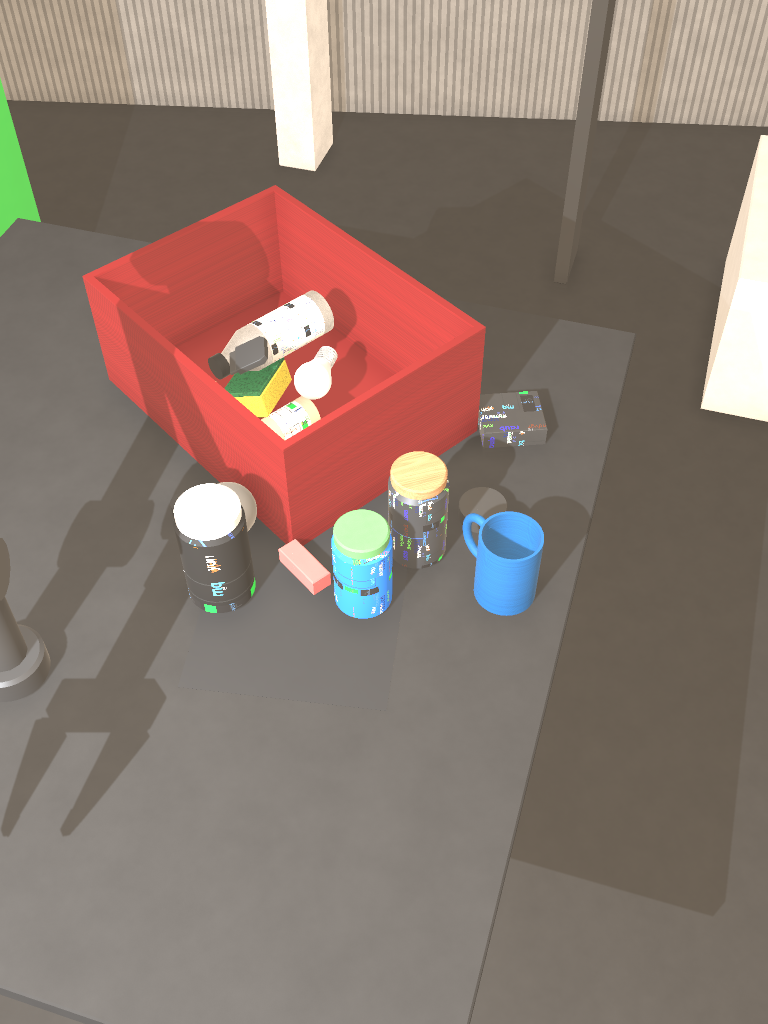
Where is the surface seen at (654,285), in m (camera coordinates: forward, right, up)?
(2.902, 0.718, 0.601)

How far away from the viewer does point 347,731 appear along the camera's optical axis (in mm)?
1120

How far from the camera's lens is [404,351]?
1.422 meters

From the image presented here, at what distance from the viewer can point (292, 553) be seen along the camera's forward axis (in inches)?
48.96

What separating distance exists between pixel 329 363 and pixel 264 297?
248 mm

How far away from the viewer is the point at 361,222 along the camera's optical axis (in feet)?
10.164

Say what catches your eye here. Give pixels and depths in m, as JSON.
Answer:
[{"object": "bulb", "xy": [316, 374], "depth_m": 1.347}]

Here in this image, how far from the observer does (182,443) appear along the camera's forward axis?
4.525 feet

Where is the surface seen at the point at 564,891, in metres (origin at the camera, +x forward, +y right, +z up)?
(1.830, 0.302, -0.635)

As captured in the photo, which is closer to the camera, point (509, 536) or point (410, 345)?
point (509, 536)

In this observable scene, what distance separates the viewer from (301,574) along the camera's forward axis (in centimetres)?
123.1

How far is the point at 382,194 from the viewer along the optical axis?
3190 millimetres

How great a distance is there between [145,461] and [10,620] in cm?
33.5

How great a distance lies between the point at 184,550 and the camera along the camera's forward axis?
3.749 ft

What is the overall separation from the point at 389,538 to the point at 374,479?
0.175 metres

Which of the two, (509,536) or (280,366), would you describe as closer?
(509,536)

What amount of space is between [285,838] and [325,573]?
0.997 ft
